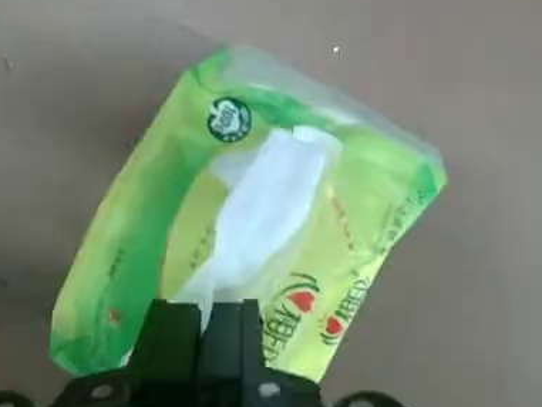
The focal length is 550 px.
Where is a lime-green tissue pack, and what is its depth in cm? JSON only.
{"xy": [268, 189], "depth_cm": 16.4}
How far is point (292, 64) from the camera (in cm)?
23.5
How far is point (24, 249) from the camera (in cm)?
23.9
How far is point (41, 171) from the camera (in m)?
0.234
